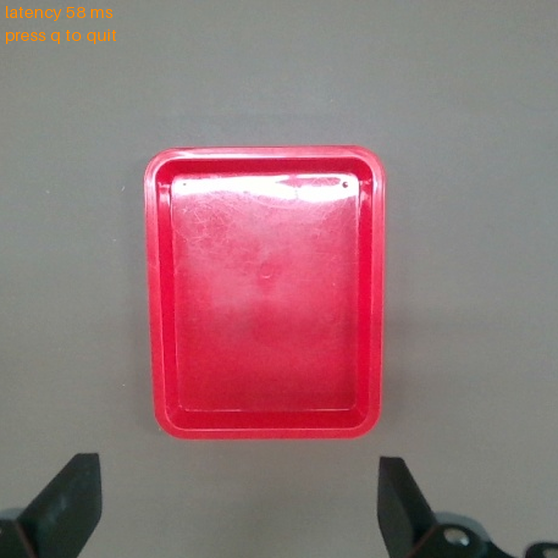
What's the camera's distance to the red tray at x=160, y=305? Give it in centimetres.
53.5 cm, roughly.
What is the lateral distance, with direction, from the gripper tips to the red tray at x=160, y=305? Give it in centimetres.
11.5 cm to the left, more or less.
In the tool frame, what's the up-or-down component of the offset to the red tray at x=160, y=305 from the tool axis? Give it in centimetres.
Offset is 0.4 cm up.
